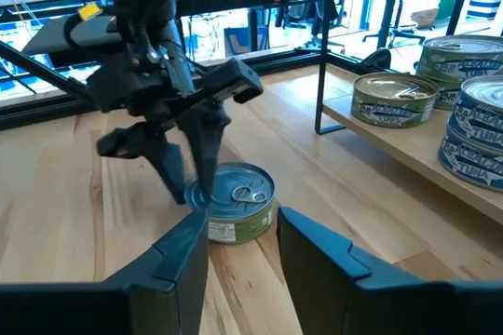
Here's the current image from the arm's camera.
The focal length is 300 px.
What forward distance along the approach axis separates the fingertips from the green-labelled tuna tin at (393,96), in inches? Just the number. 9.1
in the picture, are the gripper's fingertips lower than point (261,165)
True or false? true
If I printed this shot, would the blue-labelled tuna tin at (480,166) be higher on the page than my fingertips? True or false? true
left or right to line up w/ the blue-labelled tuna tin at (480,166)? right
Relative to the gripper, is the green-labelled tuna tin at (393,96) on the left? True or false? false
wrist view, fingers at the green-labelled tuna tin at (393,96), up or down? up
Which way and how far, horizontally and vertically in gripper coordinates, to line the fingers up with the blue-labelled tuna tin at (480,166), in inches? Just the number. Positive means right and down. [7.6, 1.0]
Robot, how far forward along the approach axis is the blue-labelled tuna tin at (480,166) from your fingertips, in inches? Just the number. 4.9
